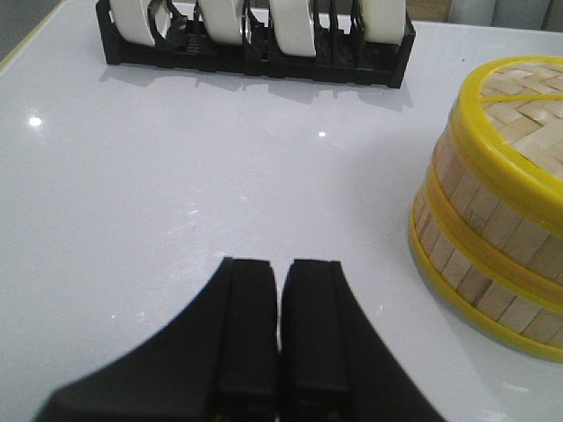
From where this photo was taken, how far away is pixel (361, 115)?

About 21.7 in

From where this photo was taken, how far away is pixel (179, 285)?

About 14.3 in

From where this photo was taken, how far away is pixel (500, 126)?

About 12.0 in

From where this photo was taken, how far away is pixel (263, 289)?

About 4.0 in

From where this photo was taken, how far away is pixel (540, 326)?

About 12.8 in

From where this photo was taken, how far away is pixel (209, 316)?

About 3.5 in

